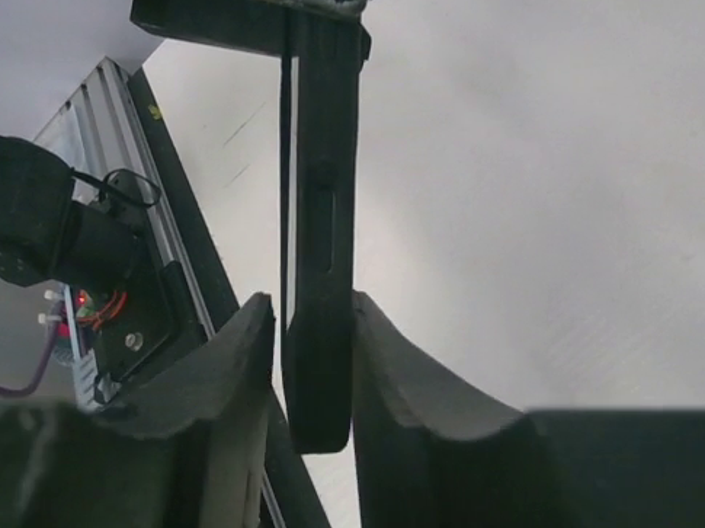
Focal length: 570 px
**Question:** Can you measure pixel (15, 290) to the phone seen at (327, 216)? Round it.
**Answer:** 58 cm

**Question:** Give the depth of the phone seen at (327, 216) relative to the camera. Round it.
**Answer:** 11 cm

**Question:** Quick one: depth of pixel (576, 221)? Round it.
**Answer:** 28 cm

